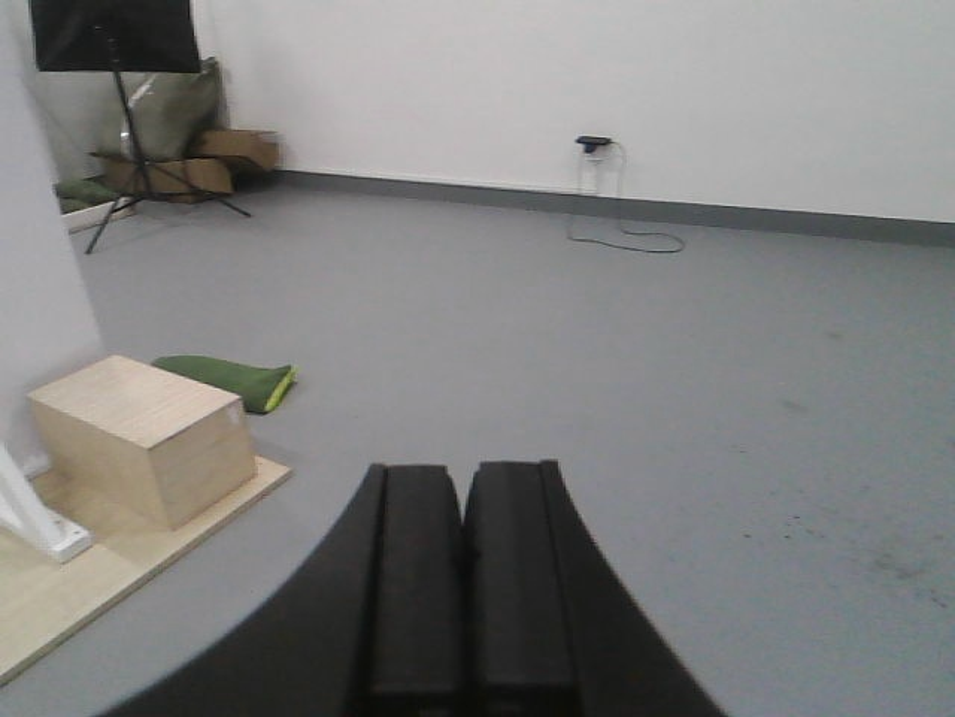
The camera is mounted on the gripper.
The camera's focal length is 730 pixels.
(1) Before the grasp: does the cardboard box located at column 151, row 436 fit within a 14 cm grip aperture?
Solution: no
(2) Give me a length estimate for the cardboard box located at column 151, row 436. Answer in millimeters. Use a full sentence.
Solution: Measured end to end, the cardboard box located at column 151, row 436 is approximately 542 mm.
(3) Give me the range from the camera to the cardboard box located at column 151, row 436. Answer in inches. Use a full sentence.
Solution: Along the camera's viewing axis, the cardboard box located at column 151, row 436 is 59.2 in out.
